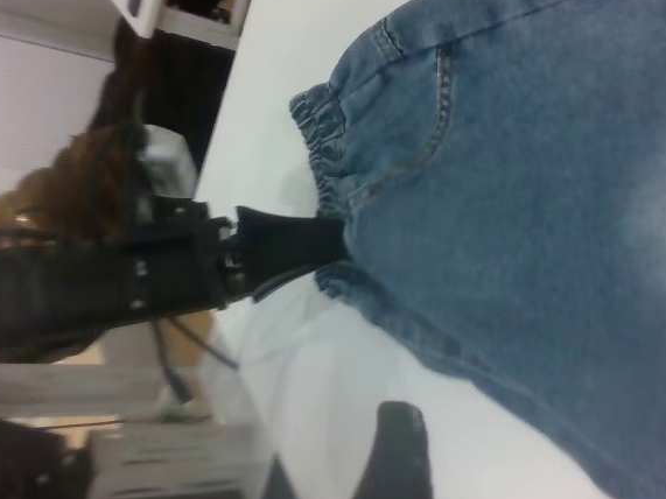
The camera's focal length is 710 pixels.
| estimated depth of point (193,92) | 1.85 metres. |
| point (74,120) depth (from camera) | 2.92 metres. |
| range to point (278,177) | 0.57 metres. |
